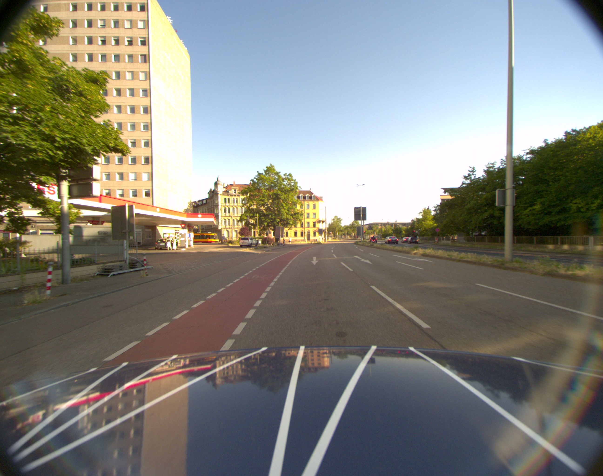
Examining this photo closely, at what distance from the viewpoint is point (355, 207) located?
42.5 m

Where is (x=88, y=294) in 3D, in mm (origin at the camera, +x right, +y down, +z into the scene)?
(-6727, 1691, 6641)

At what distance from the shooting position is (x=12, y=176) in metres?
5.80

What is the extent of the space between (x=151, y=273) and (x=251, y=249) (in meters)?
16.6

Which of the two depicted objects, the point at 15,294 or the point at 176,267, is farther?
the point at 176,267

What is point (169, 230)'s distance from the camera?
39249 mm

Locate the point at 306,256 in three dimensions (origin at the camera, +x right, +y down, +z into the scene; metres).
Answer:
(0.32, 1.38, 18.19)

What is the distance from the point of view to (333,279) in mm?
8418

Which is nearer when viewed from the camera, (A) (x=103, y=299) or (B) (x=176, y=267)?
(A) (x=103, y=299)

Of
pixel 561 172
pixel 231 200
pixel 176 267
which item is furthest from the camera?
pixel 231 200

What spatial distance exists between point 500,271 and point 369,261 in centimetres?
631

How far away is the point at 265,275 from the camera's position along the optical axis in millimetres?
9623

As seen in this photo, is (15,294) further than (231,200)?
No

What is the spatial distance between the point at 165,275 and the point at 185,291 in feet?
12.5

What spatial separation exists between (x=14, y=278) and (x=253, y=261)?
10.2 m

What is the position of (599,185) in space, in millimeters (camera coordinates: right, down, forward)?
(27591, -5094, 19692)

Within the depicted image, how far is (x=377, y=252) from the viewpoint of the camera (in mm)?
19628

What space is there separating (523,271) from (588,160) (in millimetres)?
19180

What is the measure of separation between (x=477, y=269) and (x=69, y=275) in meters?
16.4

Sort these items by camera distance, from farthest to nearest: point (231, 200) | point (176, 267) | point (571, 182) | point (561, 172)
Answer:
1. point (231, 200)
2. point (561, 172)
3. point (571, 182)
4. point (176, 267)

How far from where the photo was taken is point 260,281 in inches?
323

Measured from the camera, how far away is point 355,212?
1678 inches

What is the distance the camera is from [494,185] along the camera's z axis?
87.2 feet
